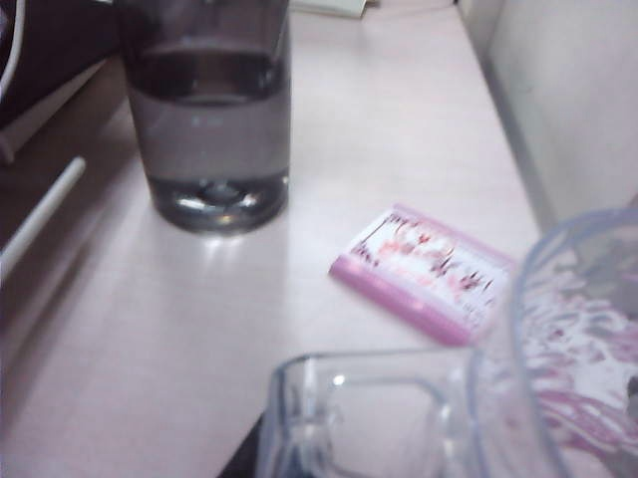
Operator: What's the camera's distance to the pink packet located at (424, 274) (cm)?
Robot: 20.3
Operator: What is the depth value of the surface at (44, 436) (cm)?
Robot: 14.8
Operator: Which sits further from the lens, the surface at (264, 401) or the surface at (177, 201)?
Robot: surface at (177, 201)
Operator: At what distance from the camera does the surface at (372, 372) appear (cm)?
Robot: 17.1
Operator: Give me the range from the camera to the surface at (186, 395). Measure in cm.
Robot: 16.2
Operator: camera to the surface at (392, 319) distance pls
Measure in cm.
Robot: 19.4
